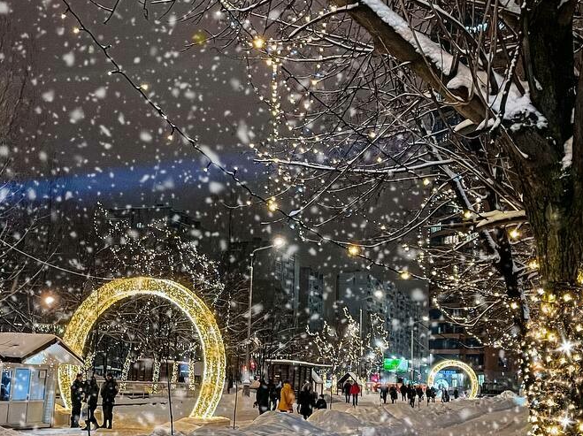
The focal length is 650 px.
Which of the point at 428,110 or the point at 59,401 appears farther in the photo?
the point at 59,401

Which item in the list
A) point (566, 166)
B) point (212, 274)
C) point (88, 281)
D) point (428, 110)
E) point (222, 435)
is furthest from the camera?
point (212, 274)

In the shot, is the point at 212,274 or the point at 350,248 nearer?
the point at 350,248

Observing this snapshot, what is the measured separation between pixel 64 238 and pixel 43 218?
1137 cm

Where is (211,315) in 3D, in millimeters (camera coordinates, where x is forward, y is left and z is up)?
(23617, 2955, -3605)

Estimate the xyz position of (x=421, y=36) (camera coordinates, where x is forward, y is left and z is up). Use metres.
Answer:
(5.59, -1.04, 1.46)

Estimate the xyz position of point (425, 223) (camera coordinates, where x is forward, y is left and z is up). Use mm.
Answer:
(7735, -1539, -82)

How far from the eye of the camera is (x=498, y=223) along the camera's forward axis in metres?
6.18

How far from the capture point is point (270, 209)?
7300 mm

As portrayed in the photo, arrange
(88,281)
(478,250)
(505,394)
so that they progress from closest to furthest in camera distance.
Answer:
1. (478,250)
2. (88,281)
3. (505,394)

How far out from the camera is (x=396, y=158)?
8.05m

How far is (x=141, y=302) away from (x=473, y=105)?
4207 cm

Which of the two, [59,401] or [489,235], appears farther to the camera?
[59,401]

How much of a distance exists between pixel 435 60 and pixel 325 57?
2617mm

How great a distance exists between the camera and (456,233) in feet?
37.3

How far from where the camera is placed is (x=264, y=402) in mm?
32154

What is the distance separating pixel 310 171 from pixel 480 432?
23273 millimetres

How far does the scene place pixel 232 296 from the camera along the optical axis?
2404 inches

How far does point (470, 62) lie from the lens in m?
4.93

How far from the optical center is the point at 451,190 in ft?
31.0

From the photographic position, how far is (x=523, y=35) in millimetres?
5118

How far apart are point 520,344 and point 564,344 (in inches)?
77.5

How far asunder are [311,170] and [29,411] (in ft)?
60.7
